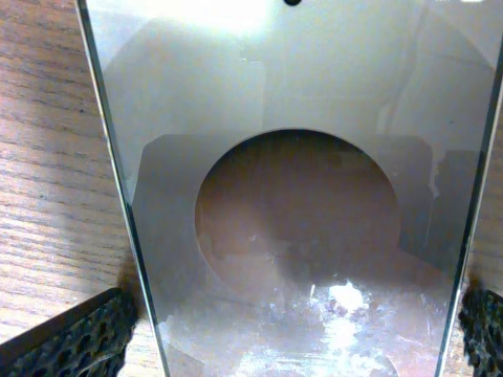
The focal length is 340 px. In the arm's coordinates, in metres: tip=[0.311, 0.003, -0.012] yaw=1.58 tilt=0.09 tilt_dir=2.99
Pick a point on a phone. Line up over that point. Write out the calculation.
Phone: pixel (300, 111)
Where the gripper would land: (297, 309)
Gap right in the picture ≈ 0.000 m
Gap up in the picture ≈ 0.056 m
Picture right, in the arm's axes = (cos(yaw), sin(yaw)) = (cos(1.58), sin(1.58)) = (-0.009, 1.000)
Picture up, in the arm's axes = (-sin(yaw), cos(yaw)) = (-1.000, -0.009)
Move = gap right × picture right + gap up × picture up = 0.000 × (-0.009, 1.000) + 0.056 × (-1.000, -0.009) = (-0.056, -0.001) m
Target = tip + move = (0.311, 0.003) + (-0.056, -0.001) = (0.255, 0.002) m
Distance to move = √((-0.056)² + (-0.001)²) = 0.056 m
Lined up before the move (within 0.02 m)? 0.056 ≥ 0.02, so no
